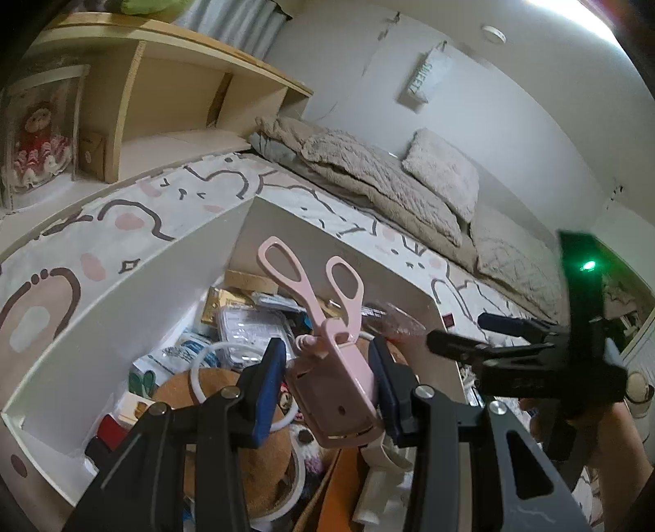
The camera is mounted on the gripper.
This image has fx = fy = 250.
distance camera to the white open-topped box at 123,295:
10.7 centimeters
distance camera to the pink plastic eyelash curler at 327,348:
9.7 centimeters
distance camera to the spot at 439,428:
6.0 centimeters
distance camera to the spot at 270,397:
8.5 centimeters
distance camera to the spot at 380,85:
91.1 centimeters
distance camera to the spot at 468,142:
96.6 centimeters
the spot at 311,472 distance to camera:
14.0 centimeters
